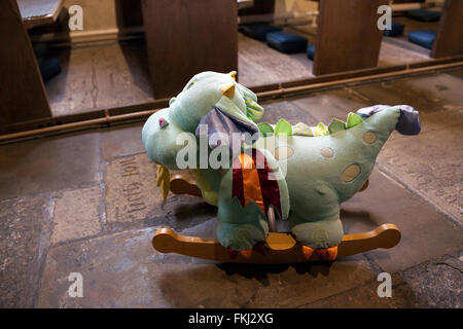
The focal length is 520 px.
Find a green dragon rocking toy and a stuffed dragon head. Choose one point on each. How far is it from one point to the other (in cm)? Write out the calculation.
Green dragon rocking toy: at (268, 174), depth ≈ 123.8 cm
Stuffed dragon head: at (194, 111), depth ≈ 123.8 cm
Offset across the image ≈ 22.8 cm
Depth offset = 123.8 - 123.8 = 0.0 cm
Straight-line distance = √(offset across the image² + depth offset²) = √(22.8² + 0.0²) = 22.8 cm
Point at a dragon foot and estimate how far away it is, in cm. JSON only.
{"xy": [249, 251], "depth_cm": 134.4}
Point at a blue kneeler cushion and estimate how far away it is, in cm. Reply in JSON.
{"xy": [286, 42], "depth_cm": 291.5}
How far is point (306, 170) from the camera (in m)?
1.29
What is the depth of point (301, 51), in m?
2.99
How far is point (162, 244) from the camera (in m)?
1.36
